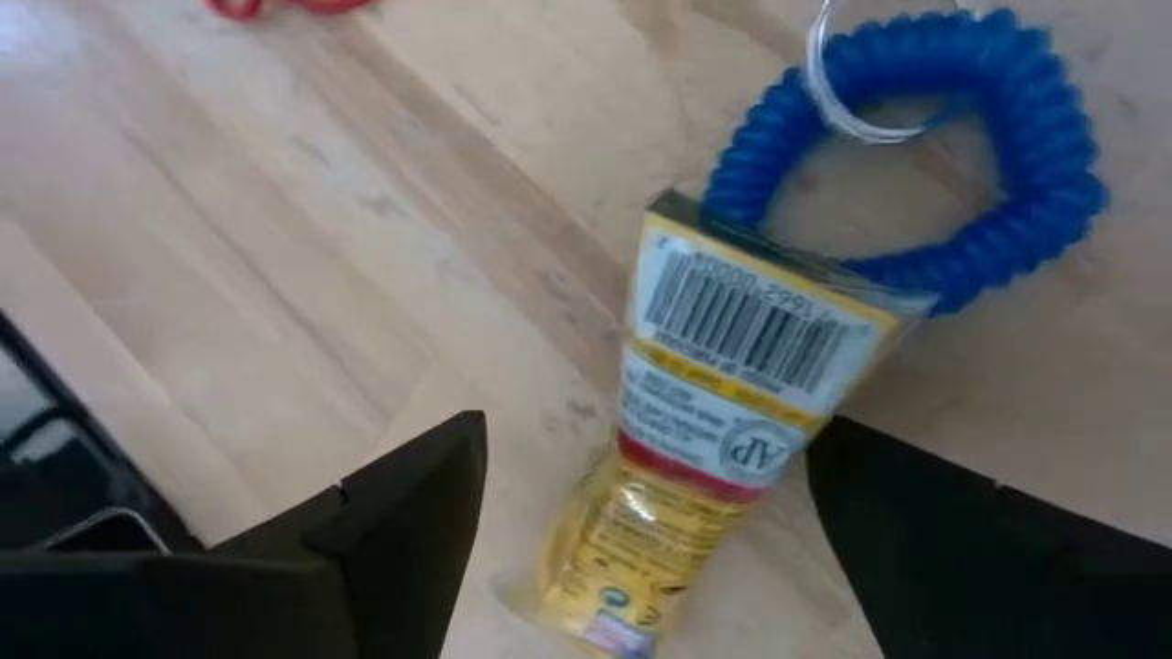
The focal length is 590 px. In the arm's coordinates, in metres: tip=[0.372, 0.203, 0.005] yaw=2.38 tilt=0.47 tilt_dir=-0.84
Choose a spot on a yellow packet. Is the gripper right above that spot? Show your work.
Yellow packet: pixel (705, 412)
Spot straight below the gripper: (646, 433)
Offset right in the image ≈ 0.015 m
Offset up in the image ≈ 0.016 m
Image right, in the arm's axes = (cos(yaw), sin(yaw)) = (cos(2.38), sin(2.38)) = (-0.724, 0.690)
Image up, in the arm's axes = (-sin(yaw), cos(yaw)) = (-0.690, -0.724)
Move = offset right × image right + offset up × image up = 0.015 × (-0.724, 0.690) + 0.016 × (-0.690, -0.724) = (-0.022, -0.001) m
Target = tip + move = (0.372, 0.203) + (-0.022, -0.001) = (0.350, 0.202) m
Distance to move = √((-0.022)² + (-0.001)²) = 0.022 m
Lined up (within 0.02 m)? 0.022 ≥ 0.02, so no
